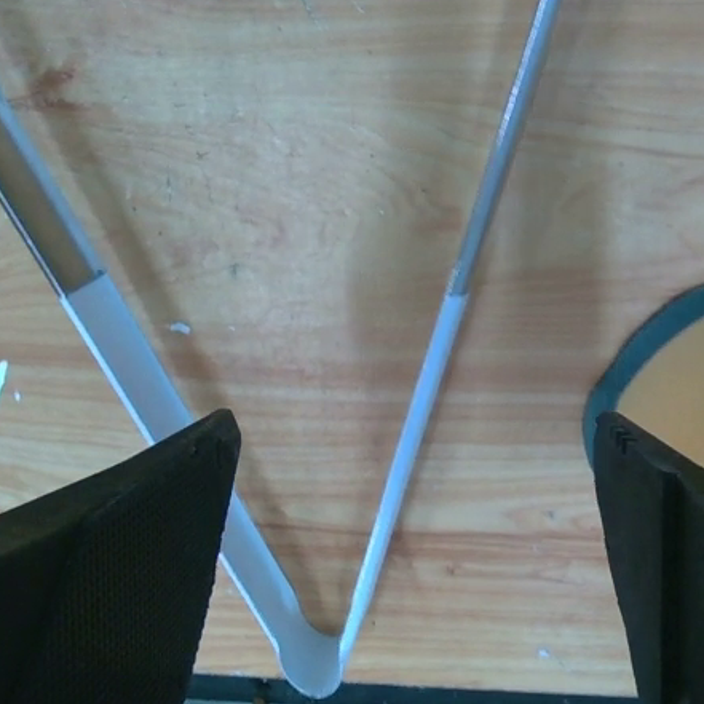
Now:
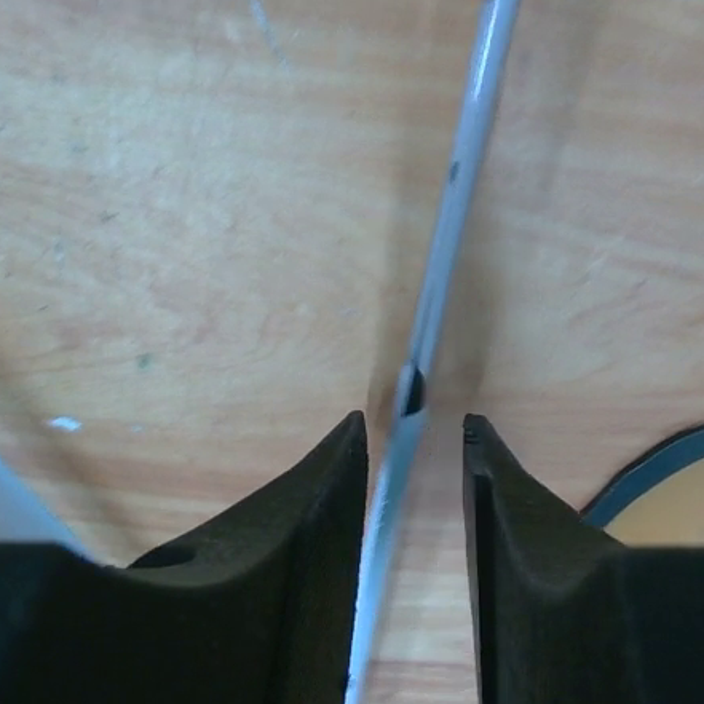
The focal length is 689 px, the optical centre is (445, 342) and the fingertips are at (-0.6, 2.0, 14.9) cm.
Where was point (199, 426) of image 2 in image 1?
[279, 321]
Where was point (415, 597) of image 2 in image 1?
[463, 469]
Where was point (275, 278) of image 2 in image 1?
[326, 190]
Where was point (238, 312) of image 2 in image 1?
[301, 221]
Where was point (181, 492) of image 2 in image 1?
[269, 380]
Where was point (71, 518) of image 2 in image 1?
[192, 407]
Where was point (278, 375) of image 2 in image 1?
[335, 271]
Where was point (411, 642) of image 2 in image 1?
[463, 513]
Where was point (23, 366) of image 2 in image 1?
[148, 282]
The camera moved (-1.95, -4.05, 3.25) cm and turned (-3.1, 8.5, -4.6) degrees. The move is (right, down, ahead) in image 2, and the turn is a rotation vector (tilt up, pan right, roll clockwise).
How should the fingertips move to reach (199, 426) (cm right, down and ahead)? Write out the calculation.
In image 1: (279, 321)
Lens distortion: small
Corrected for the turn = (279, 321) rotated by (3.1, -8.5, 4.6) degrees = (169, 263)
Disparity in y = 263 − 426 = -163 px
Pixels from centre = 263 − 342 = -79 px
Depth = (focal length × move down − pixels from centre × move ahead) ÷ disparity = (689 × (-4.05) − (-79) × 3.25) ÷ (-163) = (-2790.45 − (-256.75)) ÷ (-163) = -2533.7 ÷ (-163) = 15.5 cm
Right of the camera = (x − centre x) × depth ÷ focal length = (199 − 445) × 15.5 ÷ 689 = -5.5 cm
Down from the camera = (y − centre y) × depth ÷ focal length = (426 − 342) × 15.5 ÷ 689 = 1.9 cm
Offset = (right, down, depth) − fingertips = (-5.5, 1.9, 15.5) − (-0.6, 2.0, 14.9) = (-4.9, -0.1, 0.6) cm
Is that point where the fingertips would close? maybe
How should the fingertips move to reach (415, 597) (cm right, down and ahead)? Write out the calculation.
In image 1: (463, 469)
Lens distortion: small
Corrected for the turn = (463, 469) rotated by (3.1, -8.5, 4.6) degrees = (352, 429)
Disparity in y = 429 − 597 = -168 px
Pixels from centre = 429 − 342 = 87 px
Depth = (focal length × move down − pixels from centre × move ahead) ÷ disparity = (689 × (-4.05) − 87 × 3.25) ÷ (-168) = (-2790.45 − 282.75) ÷ (-168) = -3073.2 ÷ (-168) = 18.3 cm
Right of the camera = (x − centre x) × depth ÷ focal length = (415 − 445) × 18.3 ÷ 689 = -0.8 cm
Down from the camera = (y − centre y) × depth ÷ focal length = (597 − 342) × 18.3 ÷ 689 = 6.8 cm
Offset = (right, down, depth) − fingertips = (-0.8, 6.8, 18.3) − (-0.6, 2.0, 14.9) = (-0.2, 4.8, 3.4) cm
Is that point where the fingertips would close? no
